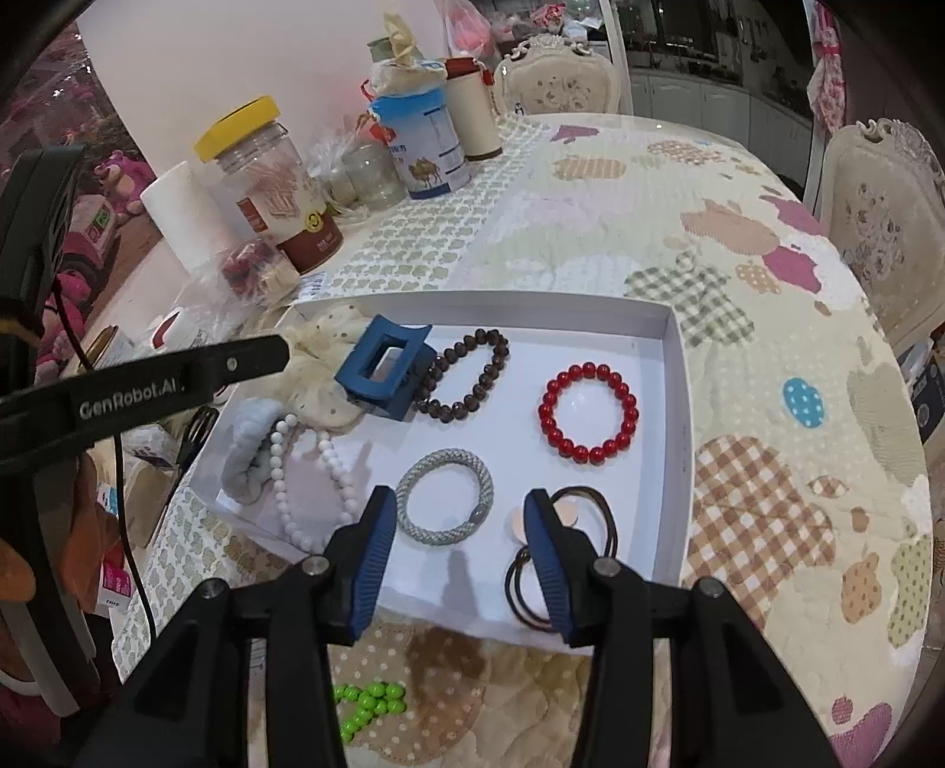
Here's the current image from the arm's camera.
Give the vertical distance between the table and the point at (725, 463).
Approximately 0.0 cm.
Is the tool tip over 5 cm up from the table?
Yes.
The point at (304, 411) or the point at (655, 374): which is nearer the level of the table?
The point at (655, 374).
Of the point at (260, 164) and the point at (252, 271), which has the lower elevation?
The point at (252, 271).
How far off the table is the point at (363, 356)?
Approximately 3.8 cm.
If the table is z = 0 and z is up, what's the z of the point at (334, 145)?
Approximately 11.5 cm.
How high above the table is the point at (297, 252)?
Approximately 3.0 cm.
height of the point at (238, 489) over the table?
Approximately 2.8 cm.
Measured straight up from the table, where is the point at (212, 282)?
Approximately 7.9 cm.
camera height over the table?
Approximately 19.5 cm.
